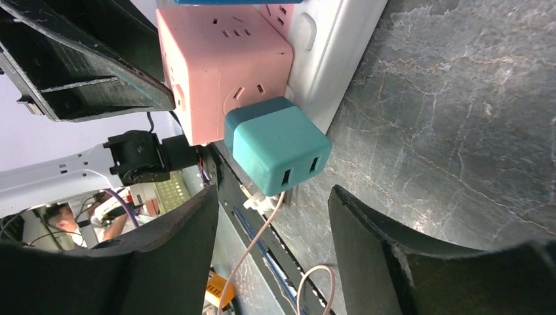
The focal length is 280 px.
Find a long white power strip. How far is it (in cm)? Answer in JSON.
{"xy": [325, 26], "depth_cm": 12.8}
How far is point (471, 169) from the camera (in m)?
0.12
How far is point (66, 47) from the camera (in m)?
0.17
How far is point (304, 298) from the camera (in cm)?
31.3
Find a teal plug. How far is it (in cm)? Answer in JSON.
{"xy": [278, 146], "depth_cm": 13.7}
